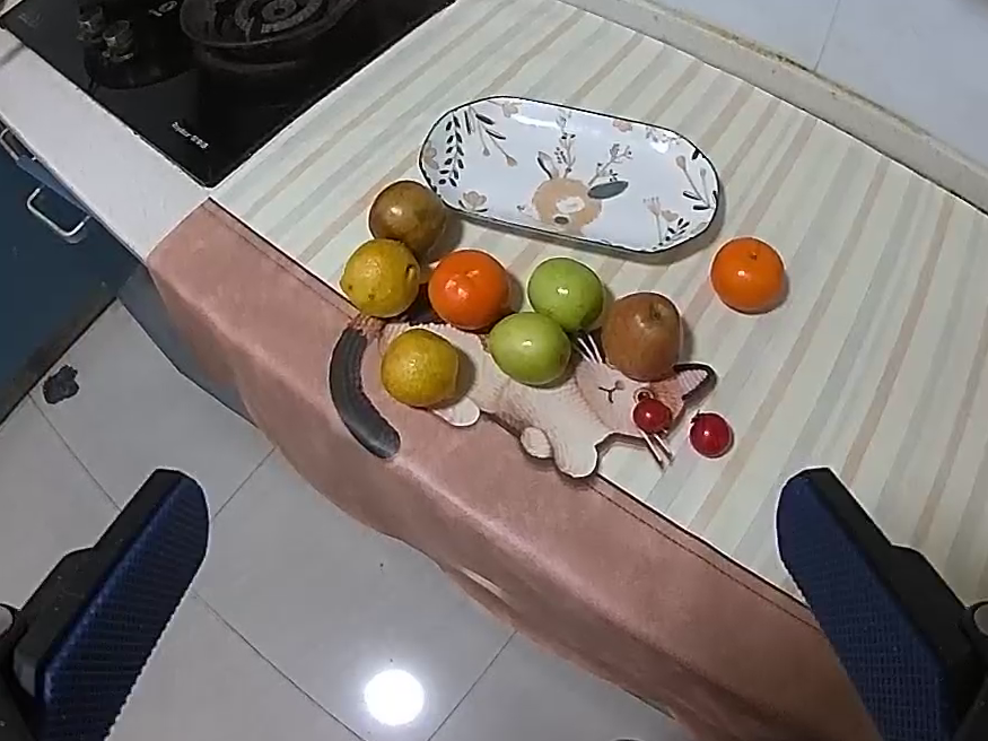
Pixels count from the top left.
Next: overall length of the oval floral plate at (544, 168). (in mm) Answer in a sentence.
The length of the oval floral plate at (544, 168) is about 283mm.

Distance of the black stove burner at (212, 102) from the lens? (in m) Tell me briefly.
The black stove burner at (212, 102) sits 0.743m from the camera.

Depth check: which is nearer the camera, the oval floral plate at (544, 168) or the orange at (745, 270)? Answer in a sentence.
Of the oval floral plate at (544, 168) and the orange at (745, 270), the lower depth value goes to the orange.

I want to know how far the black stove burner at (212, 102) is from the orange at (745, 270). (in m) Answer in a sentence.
The 3D distance between the black stove burner at (212, 102) and the orange at (745, 270) comes to 0.600m.

